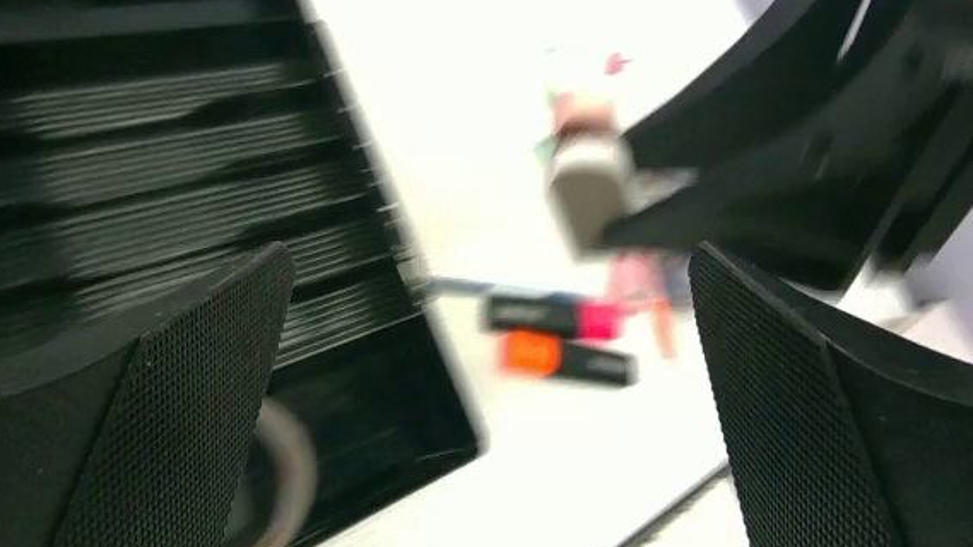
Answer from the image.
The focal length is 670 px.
Hey, is the stapler at pixel column 587, row 166 within 11 cm of your fingertips right now? Answer yes or no.
=> yes
